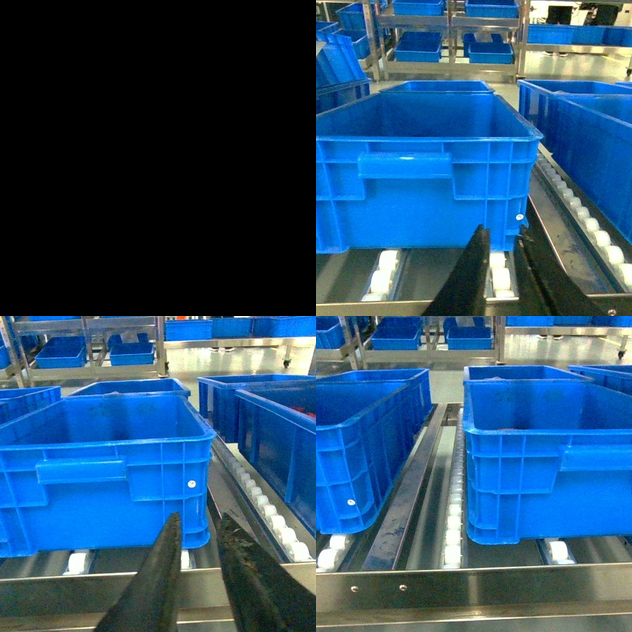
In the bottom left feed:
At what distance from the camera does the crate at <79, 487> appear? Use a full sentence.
The crate at <79, 487> lies at roughly 0.322 metres from the camera.
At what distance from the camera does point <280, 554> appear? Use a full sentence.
Point <280, 554> lies at roughly 0.409 metres from the camera.
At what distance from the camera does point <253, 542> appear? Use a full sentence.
Point <253, 542> lies at roughly 0.080 metres from the camera.
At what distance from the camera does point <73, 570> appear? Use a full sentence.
Point <73, 570> lies at roughly 0.370 metres from the camera.
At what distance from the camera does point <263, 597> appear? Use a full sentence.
Point <263, 597> lies at roughly 0.060 metres from the camera.
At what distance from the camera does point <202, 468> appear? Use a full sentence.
Point <202, 468> lies at roughly 0.325 metres from the camera.
